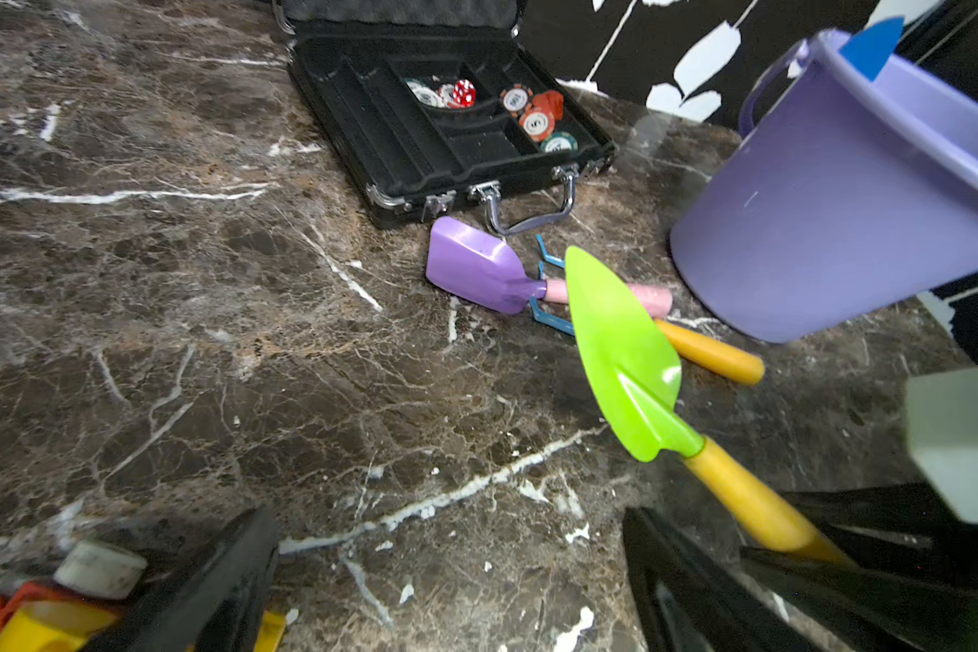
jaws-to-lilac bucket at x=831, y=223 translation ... 10.7 inches right; 1.1 inches up; 7.7 inches forward
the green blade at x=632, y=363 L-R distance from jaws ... 3.6 inches right
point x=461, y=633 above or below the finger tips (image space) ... below
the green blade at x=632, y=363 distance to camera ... 7.1 inches
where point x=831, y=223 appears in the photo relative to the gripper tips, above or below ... above
